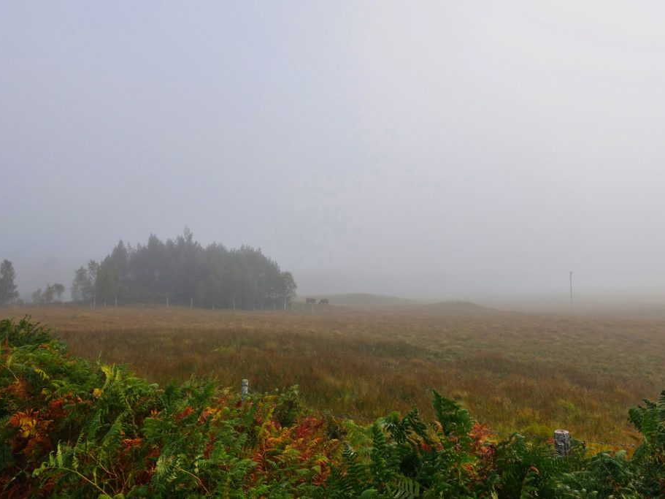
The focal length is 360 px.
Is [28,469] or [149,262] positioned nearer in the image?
[28,469]

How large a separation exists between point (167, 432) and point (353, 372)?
7868 mm

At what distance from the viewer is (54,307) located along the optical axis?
5373 centimetres

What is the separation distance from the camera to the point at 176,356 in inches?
466

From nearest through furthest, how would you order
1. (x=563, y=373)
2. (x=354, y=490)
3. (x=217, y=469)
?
(x=354, y=490), (x=217, y=469), (x=563, y=373)

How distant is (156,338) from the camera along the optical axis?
656 inches

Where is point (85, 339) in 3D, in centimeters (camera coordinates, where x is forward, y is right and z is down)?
(1539, -1071, 392)

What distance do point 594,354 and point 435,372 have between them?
1136cm

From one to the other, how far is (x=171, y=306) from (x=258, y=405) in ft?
200

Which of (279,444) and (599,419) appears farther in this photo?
(599,419)

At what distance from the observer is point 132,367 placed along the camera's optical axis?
31.9ft

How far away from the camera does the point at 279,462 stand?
3060 mm

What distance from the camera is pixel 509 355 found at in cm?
1704

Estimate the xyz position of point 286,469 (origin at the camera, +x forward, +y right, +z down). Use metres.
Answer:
(2.80, -0.36, 1.72)

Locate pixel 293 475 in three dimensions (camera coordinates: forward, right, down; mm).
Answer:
(2853, -310, 1797)

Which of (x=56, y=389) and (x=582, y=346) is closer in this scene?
(x=56, y=389)

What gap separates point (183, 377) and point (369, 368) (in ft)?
17.8

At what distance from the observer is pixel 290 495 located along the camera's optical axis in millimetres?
2410

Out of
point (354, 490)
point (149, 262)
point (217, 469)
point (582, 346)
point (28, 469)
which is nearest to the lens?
point (354, 490)

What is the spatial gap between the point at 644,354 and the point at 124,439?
22826mm

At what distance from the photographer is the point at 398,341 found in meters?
19.3

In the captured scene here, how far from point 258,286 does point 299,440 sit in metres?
69.0

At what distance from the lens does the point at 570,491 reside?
205 cm
